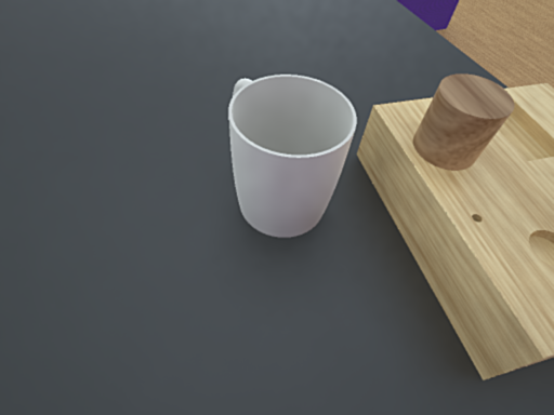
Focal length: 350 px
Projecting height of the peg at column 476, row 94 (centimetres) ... 4.6
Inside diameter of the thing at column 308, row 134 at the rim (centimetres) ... 7.6
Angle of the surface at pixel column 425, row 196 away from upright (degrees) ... 0
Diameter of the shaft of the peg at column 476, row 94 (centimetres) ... 4.7
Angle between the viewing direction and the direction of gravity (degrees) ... 37
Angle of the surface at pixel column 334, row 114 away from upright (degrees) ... 0
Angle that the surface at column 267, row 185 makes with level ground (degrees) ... 89
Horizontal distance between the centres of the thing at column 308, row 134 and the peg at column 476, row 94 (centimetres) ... 11.9
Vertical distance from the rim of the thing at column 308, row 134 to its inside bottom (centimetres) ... 8.8
